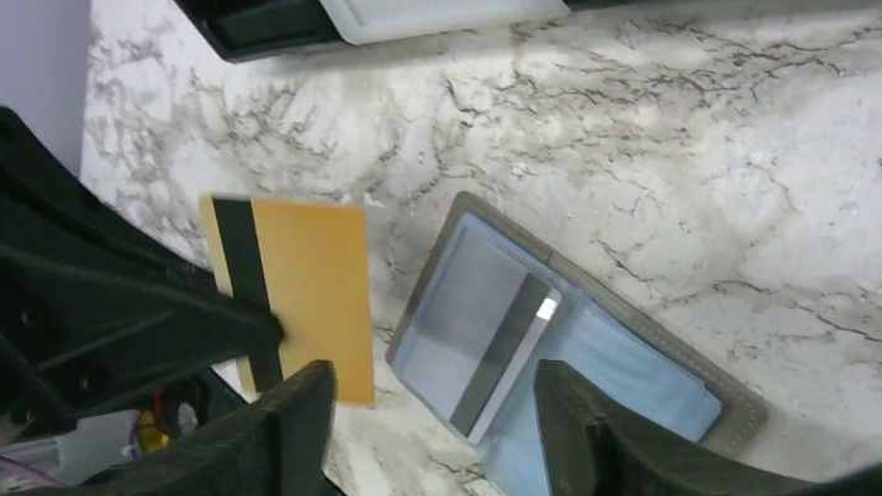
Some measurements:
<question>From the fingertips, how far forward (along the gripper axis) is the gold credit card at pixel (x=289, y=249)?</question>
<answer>Around 0.045 m forward.</answer>
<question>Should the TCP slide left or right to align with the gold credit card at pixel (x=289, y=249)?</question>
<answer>Confirmed: left.</answer>
